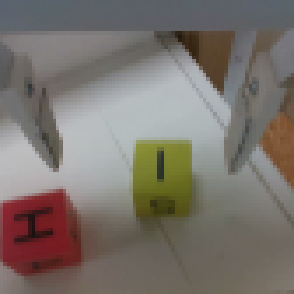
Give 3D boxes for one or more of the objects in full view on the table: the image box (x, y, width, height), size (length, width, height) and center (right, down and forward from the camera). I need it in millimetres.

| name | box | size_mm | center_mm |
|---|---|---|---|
| yellow letter block | [133, 140, 59, 77] | [36, 32, 37] | [10, 21, 222] |

